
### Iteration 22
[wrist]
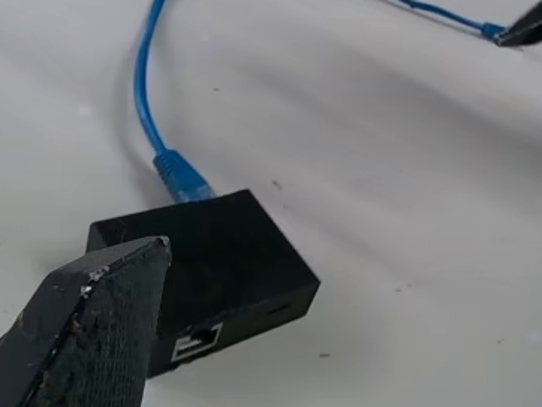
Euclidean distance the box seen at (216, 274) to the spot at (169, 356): 2.5 cm
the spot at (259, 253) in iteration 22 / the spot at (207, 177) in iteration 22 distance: 4.9 cm
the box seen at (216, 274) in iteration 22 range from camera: 16.3 cm

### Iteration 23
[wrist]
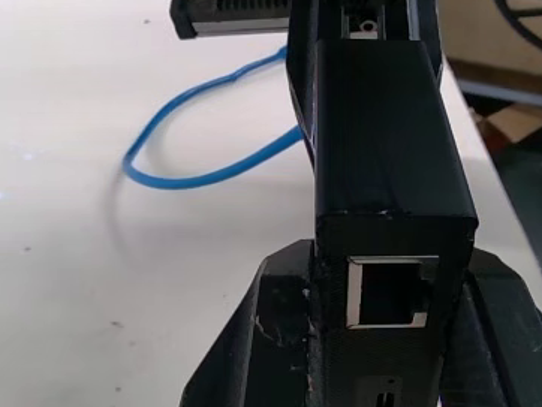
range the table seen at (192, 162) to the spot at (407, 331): 25.8 cm
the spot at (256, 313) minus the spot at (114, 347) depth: -15.7 cm
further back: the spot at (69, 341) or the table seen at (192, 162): the table seen at (192, 162)

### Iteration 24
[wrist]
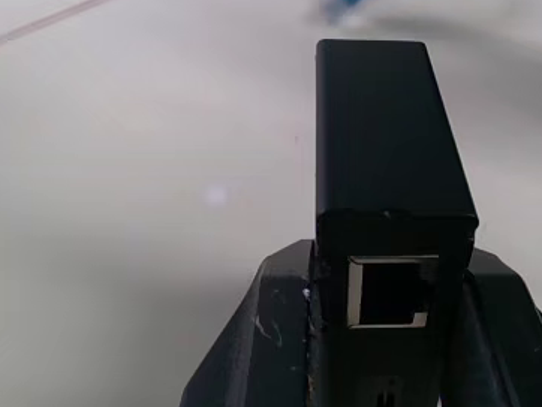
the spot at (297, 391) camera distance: 6.3 cm
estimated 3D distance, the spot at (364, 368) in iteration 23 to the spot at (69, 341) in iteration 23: 17.3 cm
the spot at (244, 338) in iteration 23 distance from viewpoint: 7.1 cm
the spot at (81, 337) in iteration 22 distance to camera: 7.0 cm
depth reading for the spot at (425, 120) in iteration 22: 28.9 cm
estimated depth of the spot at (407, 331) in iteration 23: 8.3 cm
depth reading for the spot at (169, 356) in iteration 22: 15.0 cm
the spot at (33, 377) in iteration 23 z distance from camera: 21.9 cm
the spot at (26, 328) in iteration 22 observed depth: 7.0 cm
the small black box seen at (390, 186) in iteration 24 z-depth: 7.4 cm
